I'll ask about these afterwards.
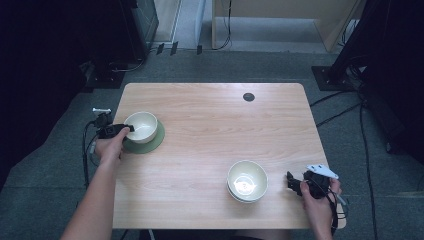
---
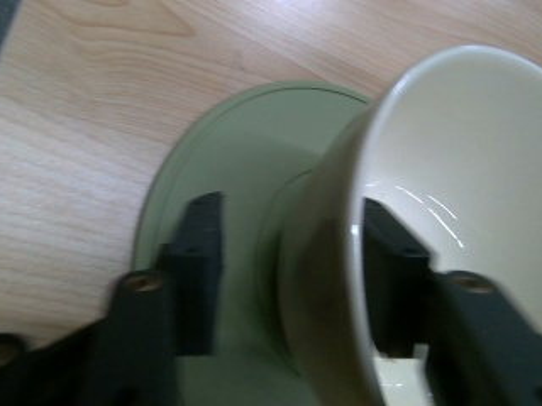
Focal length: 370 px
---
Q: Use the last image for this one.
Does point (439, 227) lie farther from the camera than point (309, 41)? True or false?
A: False.
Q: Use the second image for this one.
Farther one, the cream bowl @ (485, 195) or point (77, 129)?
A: The cream bowl @ (485, 195).
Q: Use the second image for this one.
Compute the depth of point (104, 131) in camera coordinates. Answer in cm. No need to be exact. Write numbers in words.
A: Twelve centimetres.
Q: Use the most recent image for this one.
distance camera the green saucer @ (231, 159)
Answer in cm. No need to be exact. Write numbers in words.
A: Thirteen centimetres.
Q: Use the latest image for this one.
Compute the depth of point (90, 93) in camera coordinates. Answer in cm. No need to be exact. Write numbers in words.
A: Twelve centimetres.
